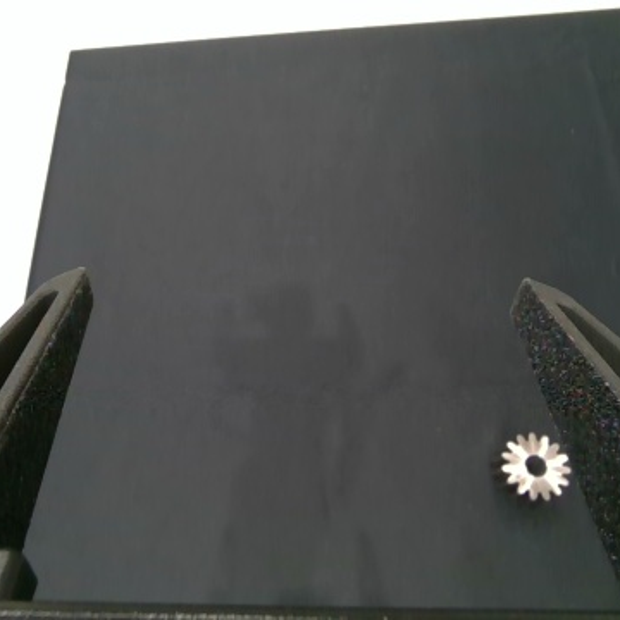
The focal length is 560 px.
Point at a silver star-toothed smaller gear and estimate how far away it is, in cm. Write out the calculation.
Position in the image: (538, 471)
Edge pixels: (535, 436), (535, 498)
Size in the image = 498 - 436 = 62 px
Real size ≈ 5.0 cm
Depth = focal length * real size / size in the image = 560 * 5.0 / 62 = 45.2 cm
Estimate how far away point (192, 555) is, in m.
0.448
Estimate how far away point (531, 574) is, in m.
0.421
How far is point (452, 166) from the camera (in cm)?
58.4
